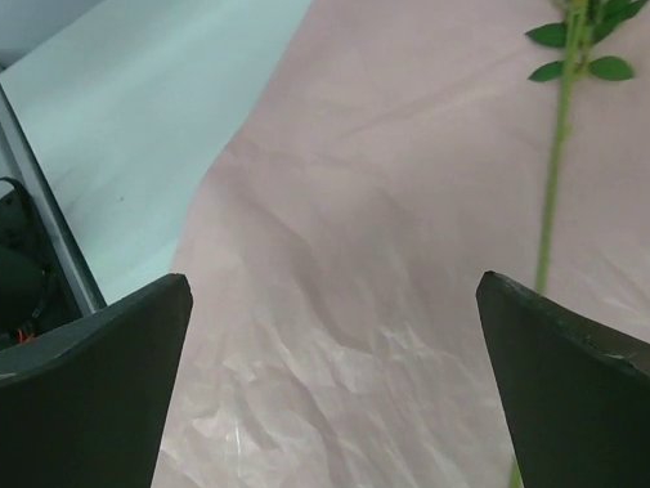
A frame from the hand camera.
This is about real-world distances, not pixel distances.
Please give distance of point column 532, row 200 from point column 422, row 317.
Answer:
4.3 inches.
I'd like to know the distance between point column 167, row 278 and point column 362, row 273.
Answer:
8.4 inches.
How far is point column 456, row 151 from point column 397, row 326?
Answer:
5.3 inches.
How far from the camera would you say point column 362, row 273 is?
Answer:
13.4 inches.
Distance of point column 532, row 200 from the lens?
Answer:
13.0 inches.
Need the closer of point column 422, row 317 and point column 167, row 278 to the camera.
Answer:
Point column 167, row 278.
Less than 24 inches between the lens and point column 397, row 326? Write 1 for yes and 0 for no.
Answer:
1
